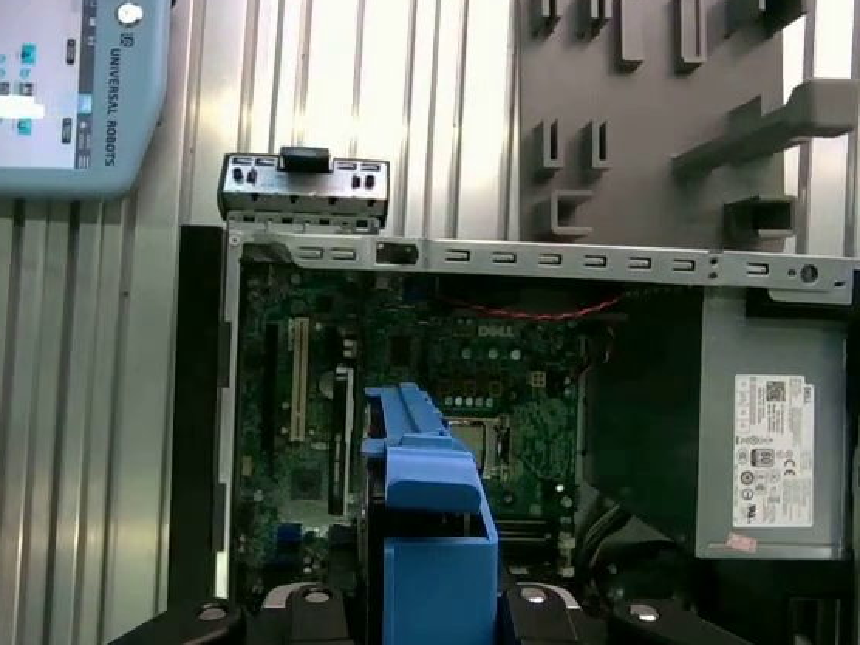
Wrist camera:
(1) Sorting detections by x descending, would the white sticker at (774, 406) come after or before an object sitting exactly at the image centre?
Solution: before
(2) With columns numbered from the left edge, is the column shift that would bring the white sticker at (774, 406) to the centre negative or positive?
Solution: negative
